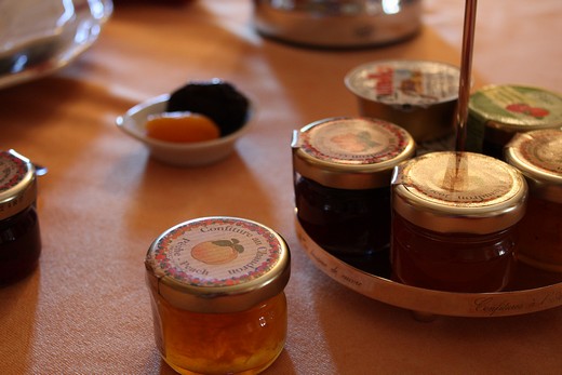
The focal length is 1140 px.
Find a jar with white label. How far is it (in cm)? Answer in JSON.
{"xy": [348, 183], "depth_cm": 39.2}
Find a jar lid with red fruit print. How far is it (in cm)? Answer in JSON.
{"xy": [218, 264], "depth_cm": 35.9}
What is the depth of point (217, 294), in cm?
34.6
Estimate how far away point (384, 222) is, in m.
0.401
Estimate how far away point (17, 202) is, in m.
0.399
